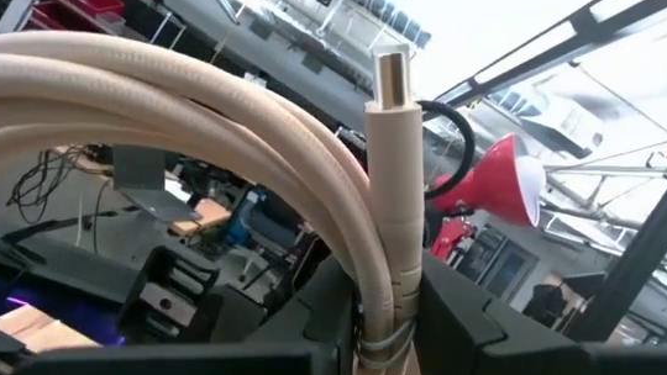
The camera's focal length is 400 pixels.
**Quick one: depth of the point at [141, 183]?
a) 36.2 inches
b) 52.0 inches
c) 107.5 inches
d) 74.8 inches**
d) 74.8 inches

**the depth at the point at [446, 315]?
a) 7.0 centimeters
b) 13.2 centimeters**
a) 7.0 centimeters

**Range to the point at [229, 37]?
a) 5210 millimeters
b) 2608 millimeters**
a) 5210 millimeters

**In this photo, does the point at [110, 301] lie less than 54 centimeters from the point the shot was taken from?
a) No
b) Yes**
a) No

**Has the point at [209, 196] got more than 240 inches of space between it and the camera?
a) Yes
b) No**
b) No

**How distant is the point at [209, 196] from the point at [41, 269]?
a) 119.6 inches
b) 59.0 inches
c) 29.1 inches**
b) 59.0 inches

